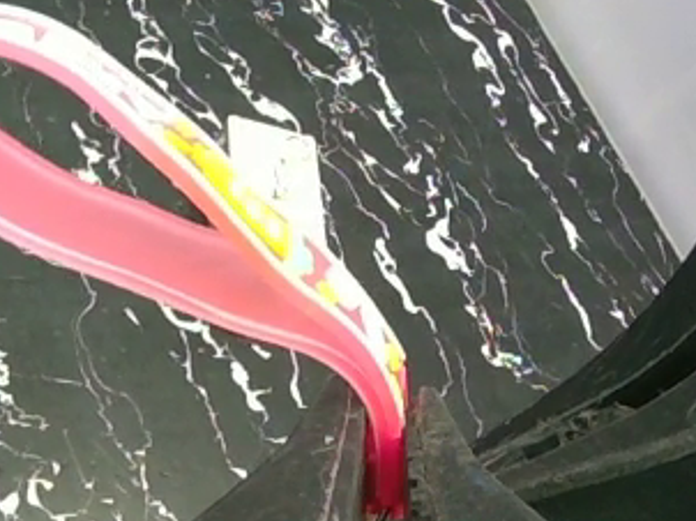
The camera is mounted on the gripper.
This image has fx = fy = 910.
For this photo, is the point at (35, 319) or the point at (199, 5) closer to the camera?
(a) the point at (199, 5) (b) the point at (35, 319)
(b) the point at (35, 319)
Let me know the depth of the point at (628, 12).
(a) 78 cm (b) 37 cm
(a) 78 cm
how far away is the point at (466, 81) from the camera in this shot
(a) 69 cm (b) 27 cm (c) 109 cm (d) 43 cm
(a) 69 cm
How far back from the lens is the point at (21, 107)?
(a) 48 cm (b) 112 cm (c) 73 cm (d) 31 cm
(a) 48 cm
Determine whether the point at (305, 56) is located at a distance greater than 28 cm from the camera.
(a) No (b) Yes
(b) Yes
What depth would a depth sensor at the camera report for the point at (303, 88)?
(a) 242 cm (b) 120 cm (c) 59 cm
(c) 59 cm
